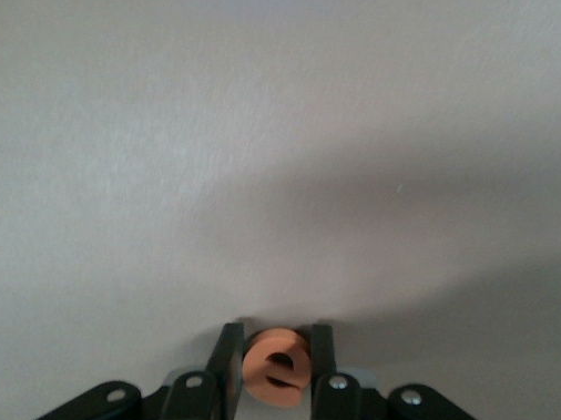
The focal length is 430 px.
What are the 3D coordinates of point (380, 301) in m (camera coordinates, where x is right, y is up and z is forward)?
(0.038, -0.034, 0.159)

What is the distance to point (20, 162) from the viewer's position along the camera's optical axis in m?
0.169

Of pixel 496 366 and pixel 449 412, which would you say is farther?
pixel 496 366

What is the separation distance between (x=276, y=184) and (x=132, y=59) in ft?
0.232

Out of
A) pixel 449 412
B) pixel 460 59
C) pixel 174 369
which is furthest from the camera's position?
pixel 174 369

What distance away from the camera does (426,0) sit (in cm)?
14.6

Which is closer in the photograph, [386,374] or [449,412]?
[449,412]

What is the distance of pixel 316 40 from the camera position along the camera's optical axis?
15.2cm

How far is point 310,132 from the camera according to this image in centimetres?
15.6

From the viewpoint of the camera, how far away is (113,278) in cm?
16.9

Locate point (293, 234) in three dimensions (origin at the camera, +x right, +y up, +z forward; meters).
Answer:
(0.005, -0.009, 0.160)

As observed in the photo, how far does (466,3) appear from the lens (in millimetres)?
145

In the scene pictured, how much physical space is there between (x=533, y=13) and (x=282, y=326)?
0.477ft

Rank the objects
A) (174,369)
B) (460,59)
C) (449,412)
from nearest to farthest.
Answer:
(449,412) → (460,59) → (174,369)

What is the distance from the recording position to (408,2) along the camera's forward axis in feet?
0.483

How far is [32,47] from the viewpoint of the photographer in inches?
6.44

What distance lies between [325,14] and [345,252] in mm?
86

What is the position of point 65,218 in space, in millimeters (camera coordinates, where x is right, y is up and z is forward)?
(-82, -3, 169)

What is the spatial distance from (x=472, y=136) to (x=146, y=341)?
0.145 metres

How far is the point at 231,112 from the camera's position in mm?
158

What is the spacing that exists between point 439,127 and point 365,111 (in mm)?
27

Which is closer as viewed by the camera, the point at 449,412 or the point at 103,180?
the point at 449,412

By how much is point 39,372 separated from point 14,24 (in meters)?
0.134
